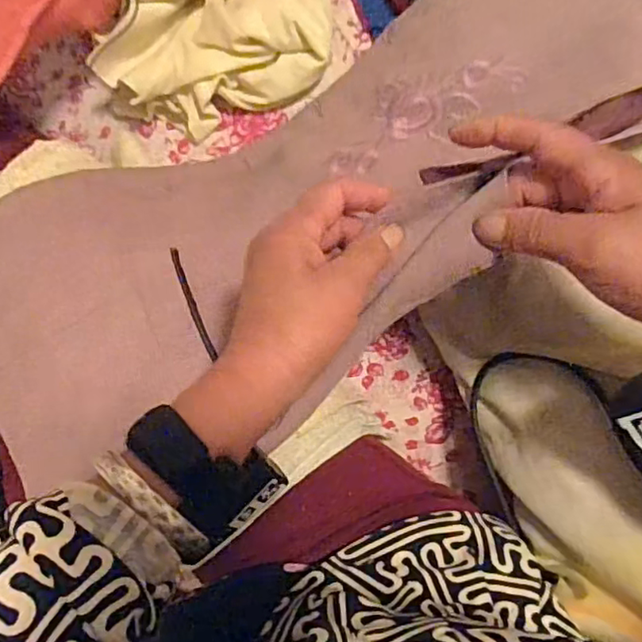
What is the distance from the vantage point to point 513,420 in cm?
42.0

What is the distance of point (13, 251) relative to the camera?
1.396 ft

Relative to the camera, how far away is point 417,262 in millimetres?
338

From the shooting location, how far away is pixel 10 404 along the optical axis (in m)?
0.387

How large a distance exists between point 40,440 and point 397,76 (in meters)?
0.347

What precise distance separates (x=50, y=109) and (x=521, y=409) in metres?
0.495

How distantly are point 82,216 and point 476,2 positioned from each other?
307 millimetres

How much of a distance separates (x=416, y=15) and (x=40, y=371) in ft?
1.169

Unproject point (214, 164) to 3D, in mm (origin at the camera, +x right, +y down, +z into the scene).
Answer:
(-87, -127, 498)

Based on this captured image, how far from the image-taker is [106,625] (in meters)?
0.232

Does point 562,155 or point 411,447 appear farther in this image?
point 411,447

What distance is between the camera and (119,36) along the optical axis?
0.492 metres

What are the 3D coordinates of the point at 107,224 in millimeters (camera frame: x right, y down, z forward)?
(-158, -70, 443)

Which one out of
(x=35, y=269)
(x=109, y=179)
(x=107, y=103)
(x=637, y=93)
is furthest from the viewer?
(x=107, y=103)

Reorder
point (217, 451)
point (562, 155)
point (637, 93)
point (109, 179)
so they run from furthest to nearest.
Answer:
point (109, 179) > point (637, 93) > point (562, 155) > point (217, 451)

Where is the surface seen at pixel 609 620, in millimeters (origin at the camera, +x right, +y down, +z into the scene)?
(172, 179, 358)

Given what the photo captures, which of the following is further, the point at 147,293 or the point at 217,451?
the point at 147,293

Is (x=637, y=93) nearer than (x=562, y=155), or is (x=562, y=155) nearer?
(x=562, y=155)

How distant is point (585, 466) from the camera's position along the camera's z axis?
1.272ft

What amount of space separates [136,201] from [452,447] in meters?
0.317

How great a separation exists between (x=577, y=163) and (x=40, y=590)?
0.980ft

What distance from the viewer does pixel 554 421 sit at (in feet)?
1.310

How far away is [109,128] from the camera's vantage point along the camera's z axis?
0.557 metres
